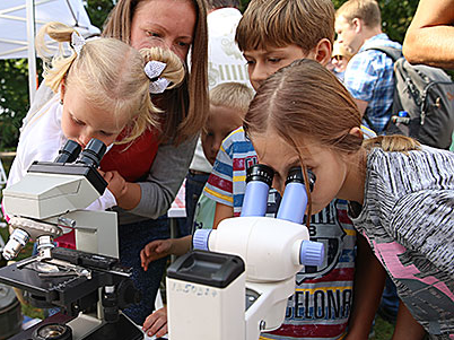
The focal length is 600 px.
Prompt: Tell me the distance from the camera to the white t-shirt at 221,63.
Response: 72.9 inches

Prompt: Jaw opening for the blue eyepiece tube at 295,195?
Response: 1.4 inches

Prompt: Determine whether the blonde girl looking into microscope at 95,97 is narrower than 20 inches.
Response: yes

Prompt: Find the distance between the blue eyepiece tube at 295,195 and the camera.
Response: 34.2 inches

